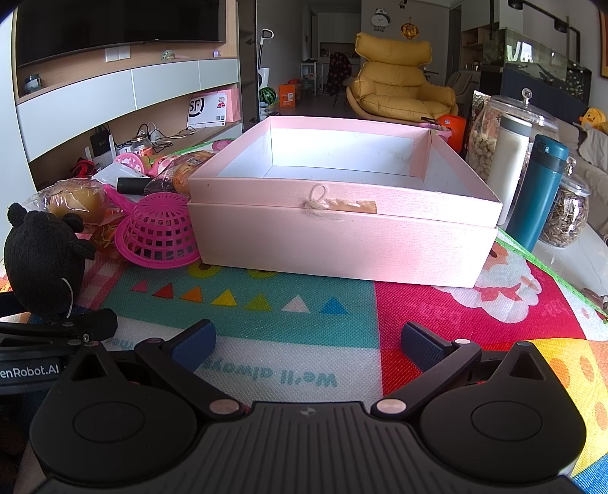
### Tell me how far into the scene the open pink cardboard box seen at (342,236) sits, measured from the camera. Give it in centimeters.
Roughly 17.2 centimeters.

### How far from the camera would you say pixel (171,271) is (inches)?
Roughly 7.7 inches.

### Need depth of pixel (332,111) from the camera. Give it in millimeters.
Roughly 3329 millimeters.

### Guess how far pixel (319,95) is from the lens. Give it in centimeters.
Roughly 428.2 centimeters.

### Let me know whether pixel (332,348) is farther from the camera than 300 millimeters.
No.

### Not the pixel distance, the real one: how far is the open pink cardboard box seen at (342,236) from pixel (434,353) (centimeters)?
Roughly 9.5 centimeters.

